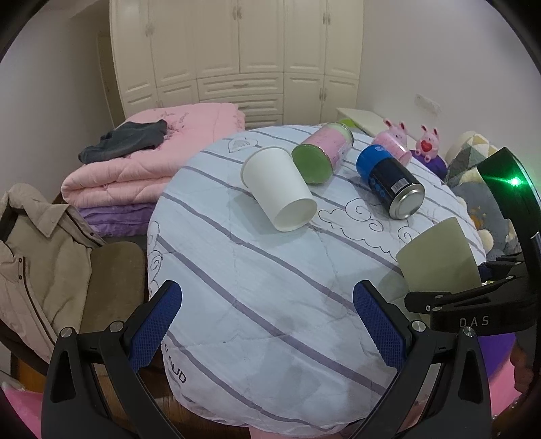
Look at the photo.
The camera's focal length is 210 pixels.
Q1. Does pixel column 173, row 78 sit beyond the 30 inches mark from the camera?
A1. Yes.

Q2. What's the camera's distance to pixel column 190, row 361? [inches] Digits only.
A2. 5.5

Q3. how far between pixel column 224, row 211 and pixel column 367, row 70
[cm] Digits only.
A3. 210.6

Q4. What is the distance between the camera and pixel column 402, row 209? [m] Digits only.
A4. 0.233

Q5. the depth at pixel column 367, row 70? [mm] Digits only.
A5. 1412

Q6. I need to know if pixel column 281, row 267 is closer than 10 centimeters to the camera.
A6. No.

